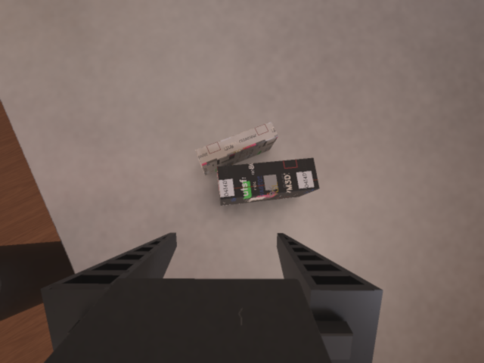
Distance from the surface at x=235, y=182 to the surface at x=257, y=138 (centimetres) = 6.6
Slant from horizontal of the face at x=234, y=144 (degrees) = 0
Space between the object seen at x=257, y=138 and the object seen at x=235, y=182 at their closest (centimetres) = 1.1
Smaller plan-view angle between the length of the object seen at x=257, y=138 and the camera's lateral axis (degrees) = 24
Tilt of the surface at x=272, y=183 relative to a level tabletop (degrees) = 0
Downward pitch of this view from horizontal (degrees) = 77
